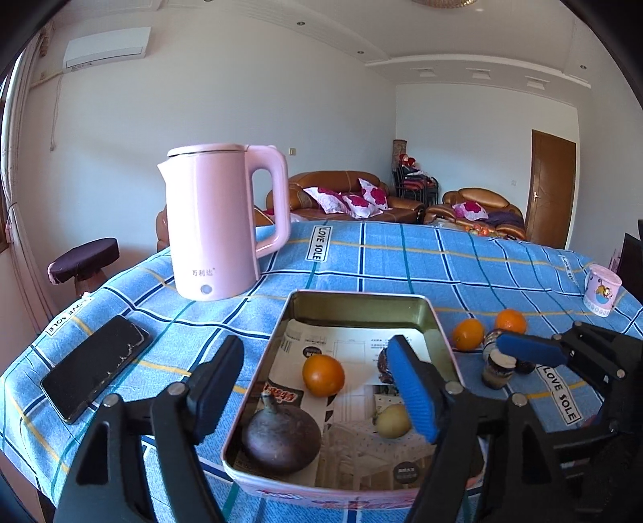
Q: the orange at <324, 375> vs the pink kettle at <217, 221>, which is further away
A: pink kettle
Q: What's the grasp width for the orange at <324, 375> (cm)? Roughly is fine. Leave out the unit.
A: 3
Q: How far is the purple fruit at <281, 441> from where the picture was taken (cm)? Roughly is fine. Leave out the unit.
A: 11
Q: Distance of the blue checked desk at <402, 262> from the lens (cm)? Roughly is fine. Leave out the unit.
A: 40
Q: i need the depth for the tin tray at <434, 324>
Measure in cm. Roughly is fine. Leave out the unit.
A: 21
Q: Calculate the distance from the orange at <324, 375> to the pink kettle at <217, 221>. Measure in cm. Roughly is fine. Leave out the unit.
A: 24
